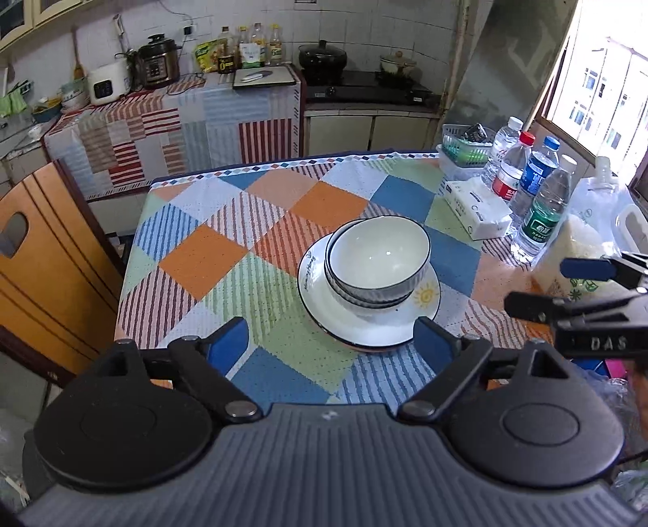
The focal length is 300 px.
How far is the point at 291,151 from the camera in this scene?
4.730 feet

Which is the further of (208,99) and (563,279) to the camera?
(208,99)

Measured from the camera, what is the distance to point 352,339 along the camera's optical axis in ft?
1.21

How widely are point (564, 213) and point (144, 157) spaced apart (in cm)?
157.7

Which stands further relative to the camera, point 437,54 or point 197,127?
point 437,54

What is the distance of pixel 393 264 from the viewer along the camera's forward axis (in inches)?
13.04

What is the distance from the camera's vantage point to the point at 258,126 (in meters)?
1.30

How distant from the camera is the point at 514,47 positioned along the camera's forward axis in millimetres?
749

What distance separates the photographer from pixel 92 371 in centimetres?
6.5

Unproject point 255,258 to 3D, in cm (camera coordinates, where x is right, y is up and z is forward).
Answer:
(-12.1, -1.2, 49.7)

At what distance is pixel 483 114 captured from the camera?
0.98 metres

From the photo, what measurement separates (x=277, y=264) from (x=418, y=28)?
1.78m

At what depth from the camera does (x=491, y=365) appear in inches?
3.26

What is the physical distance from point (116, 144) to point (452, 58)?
1.60 meters

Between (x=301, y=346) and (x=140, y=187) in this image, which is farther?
(x=140, y=187)

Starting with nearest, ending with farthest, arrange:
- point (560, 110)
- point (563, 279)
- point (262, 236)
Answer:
point (563, 279), point (262, 236), point (560, 110)

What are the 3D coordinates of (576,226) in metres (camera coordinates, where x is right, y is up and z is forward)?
(0.404, 0.041, 0.370)

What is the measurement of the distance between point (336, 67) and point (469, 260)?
129.7cm

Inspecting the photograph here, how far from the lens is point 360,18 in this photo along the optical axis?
4.396 feet

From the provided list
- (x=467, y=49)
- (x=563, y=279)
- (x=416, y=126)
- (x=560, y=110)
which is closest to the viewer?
(x=563, y=279)

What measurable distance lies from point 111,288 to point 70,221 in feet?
0.68

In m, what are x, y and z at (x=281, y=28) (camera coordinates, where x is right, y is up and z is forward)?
(-0.254, 1.203, 1.303)

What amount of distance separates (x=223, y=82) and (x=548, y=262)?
1391 millimetres
